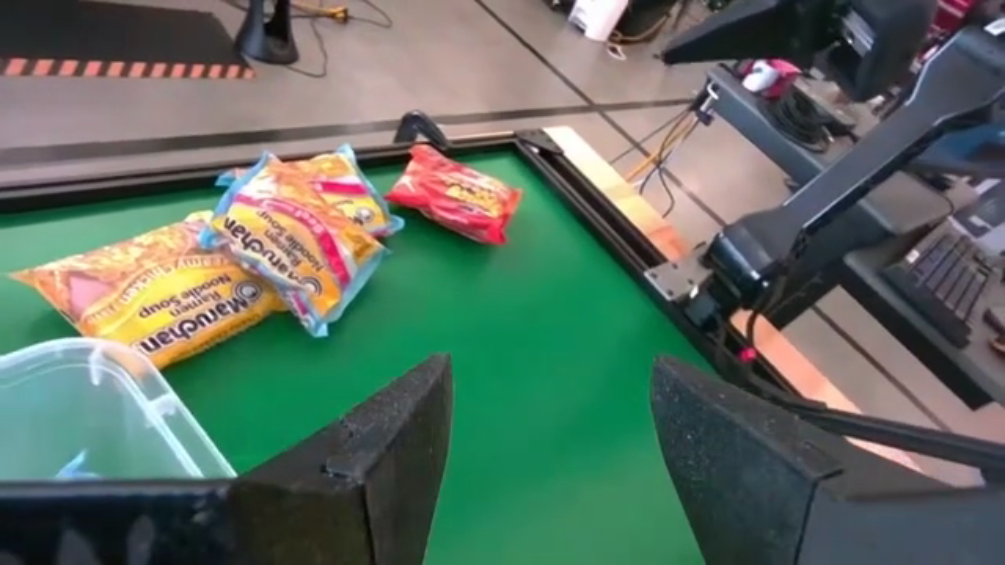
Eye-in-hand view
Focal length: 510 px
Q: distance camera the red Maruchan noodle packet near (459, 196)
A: 22.9 inches
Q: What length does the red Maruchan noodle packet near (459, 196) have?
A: 5.2 inches
